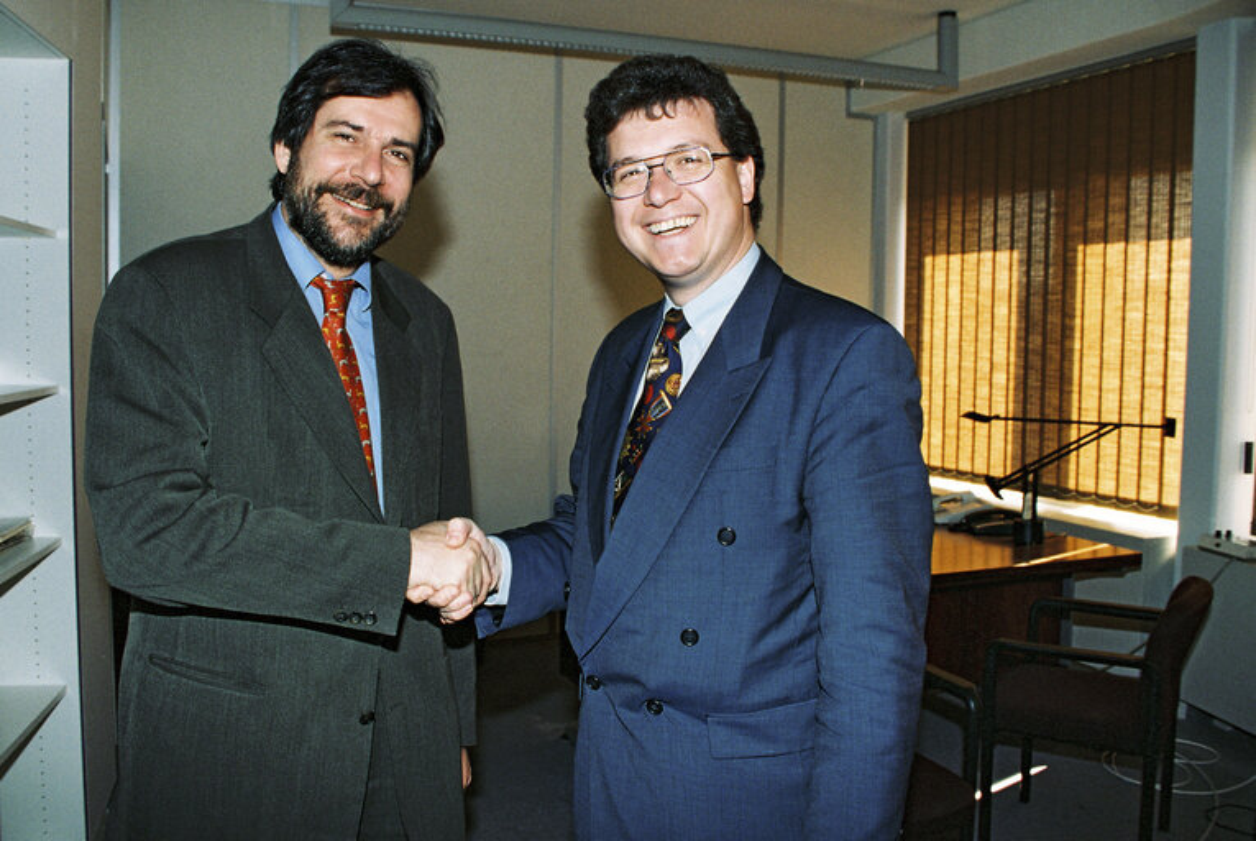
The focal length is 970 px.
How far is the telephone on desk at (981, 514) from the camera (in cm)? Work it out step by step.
Endpoints: (932, 505), (1018, 522)
Actual size ≈ 38.4 cm
Size in the image = √((1018 - 932)² + (522 - 505)²) = 88 px
Distance from the camera = focal length · actual size / size in the image = 970 · 38.4 / 88 = 423.3 cm
